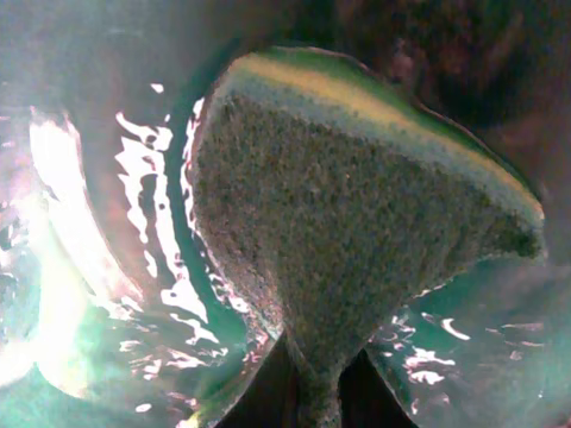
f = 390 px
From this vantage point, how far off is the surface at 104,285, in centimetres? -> I'd estimate 10.6 centimetres.
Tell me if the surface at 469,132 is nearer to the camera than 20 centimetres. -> Yes
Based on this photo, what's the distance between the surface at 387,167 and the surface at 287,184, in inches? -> I'd say 0.7 inches.
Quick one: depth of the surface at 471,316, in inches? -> The surface at 471,316 sits about 3.8 inches away.
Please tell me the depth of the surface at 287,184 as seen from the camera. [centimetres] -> Maybe 7.2 centimetres.
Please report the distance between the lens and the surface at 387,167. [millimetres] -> Looks like 66 millimetres.
